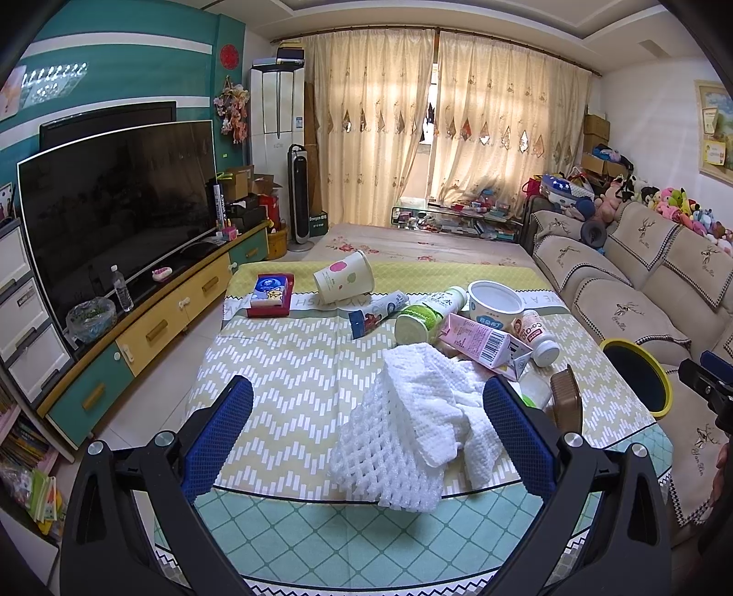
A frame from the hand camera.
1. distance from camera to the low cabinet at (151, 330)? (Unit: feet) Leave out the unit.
3.7
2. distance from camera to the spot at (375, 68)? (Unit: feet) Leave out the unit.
6.8
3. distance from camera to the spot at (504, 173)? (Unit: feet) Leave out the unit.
7.9
